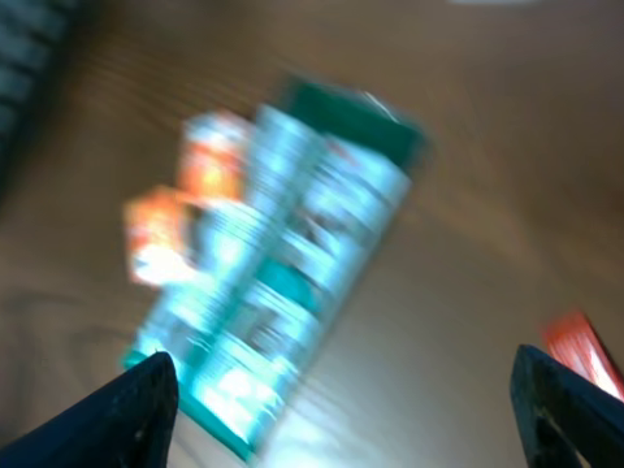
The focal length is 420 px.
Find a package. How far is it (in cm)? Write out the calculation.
Pixel: (211, 177)
Edges: (207, 207), (219, 112)
Size in the image = sqrt((219 - 207)^2 + (207 - 112)^2) = 96 px
Real size ≈ 8.3 cm
Depth = focal length * real size / size in the image = 420 * 8.3 / 96 = 36.3 cm
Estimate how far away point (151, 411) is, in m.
0.083
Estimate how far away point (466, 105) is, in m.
0.337
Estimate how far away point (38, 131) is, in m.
0.460
